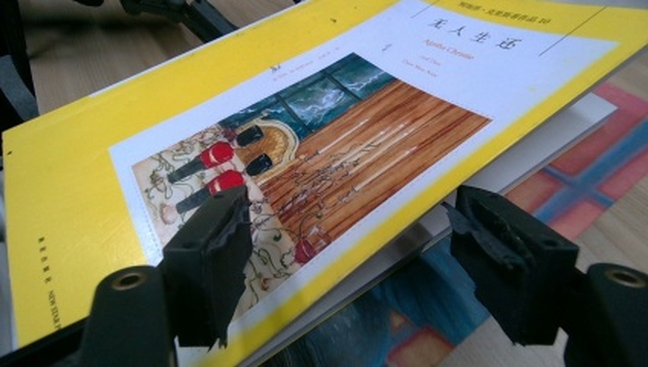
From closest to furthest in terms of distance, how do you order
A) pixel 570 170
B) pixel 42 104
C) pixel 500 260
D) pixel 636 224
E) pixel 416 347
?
pixel 500 260
pixel 416 347
pixel 570 170
pixel 636 224
pixel 42 104

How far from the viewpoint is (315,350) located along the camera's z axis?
0.342 feet

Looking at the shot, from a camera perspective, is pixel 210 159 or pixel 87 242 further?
pixel 210 159

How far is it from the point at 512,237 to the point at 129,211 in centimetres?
12.2

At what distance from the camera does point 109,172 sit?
133 millimetres

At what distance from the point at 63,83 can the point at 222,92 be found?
197mm

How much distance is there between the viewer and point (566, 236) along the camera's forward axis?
0.350ft

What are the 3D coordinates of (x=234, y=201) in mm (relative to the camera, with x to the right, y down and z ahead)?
(-21, 4, 79)

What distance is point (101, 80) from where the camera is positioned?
0.864ft

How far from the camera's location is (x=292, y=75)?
0.515ft

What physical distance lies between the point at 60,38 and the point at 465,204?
37.4cm

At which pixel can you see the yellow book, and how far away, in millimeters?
[252,121], 142 millimeters

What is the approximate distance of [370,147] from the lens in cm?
12.3

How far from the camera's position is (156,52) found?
27.8cm

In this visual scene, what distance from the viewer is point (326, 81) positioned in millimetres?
151

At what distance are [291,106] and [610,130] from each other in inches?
4.91

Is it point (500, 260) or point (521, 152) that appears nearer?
point (500, 260)

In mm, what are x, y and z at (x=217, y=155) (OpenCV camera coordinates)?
(-42, -11, 133)
